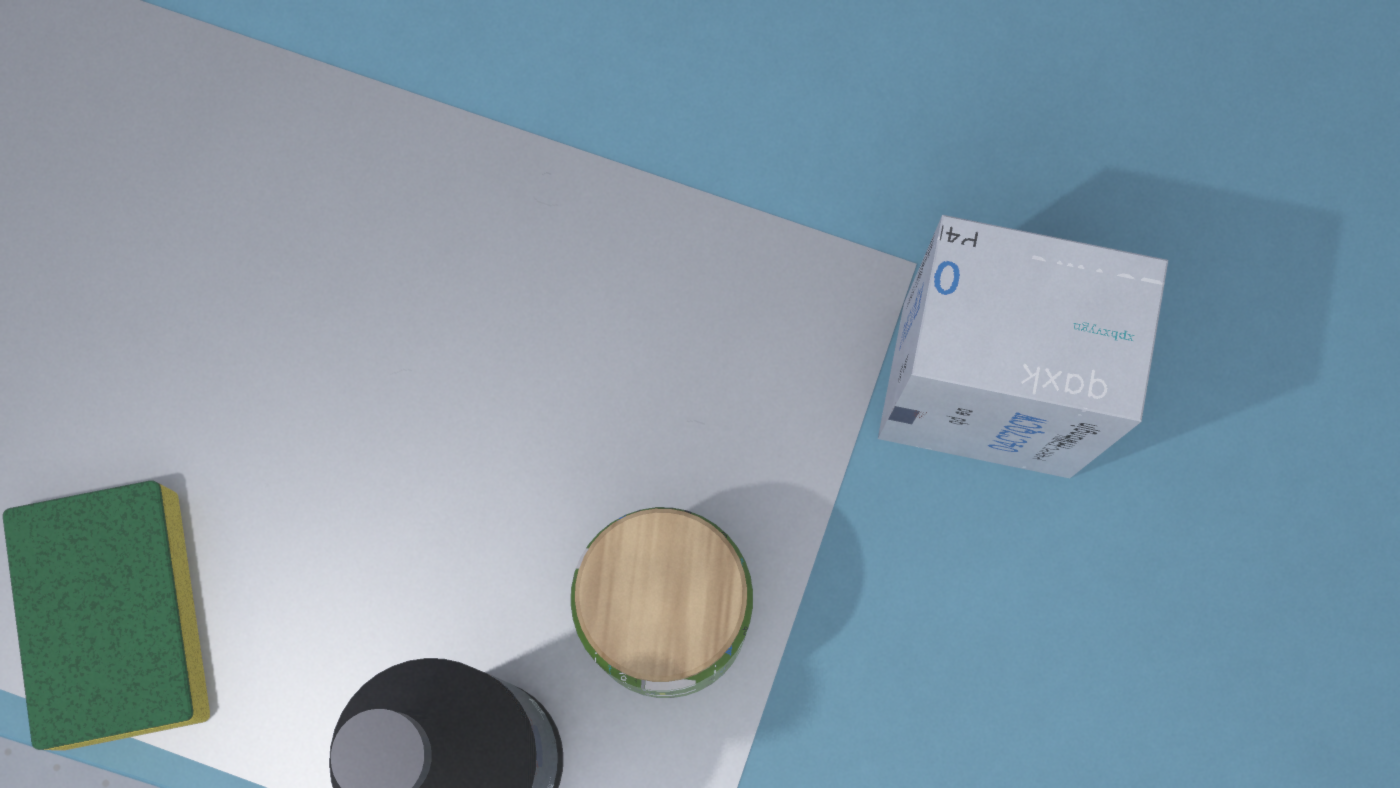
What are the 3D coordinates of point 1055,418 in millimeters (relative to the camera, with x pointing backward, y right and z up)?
(-803, 152, -10)

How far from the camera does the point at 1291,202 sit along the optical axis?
95.5 cm

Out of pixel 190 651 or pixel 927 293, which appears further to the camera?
pixel 190 651

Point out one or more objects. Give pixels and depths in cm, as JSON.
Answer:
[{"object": "box", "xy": [1022, 348], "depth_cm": 78.0}]

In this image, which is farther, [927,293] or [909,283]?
[909,283]

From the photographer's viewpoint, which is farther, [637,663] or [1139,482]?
[1139,482]

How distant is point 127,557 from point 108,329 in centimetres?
12.7

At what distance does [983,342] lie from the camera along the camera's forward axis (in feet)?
2.56

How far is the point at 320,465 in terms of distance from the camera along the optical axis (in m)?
0.93

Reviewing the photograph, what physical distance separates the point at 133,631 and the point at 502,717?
0.827 ft

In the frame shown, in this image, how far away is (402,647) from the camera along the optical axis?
0.91 m

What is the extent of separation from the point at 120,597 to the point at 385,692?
0.780ft

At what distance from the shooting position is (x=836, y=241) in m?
0.95

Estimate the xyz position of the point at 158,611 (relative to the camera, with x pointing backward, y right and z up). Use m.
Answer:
(-0.876, -0.252, -0.101)

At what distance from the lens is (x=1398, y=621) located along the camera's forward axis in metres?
0.91

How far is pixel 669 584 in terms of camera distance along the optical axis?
2.614ft

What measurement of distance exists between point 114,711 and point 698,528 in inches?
11.46

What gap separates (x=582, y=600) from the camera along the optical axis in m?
0.80
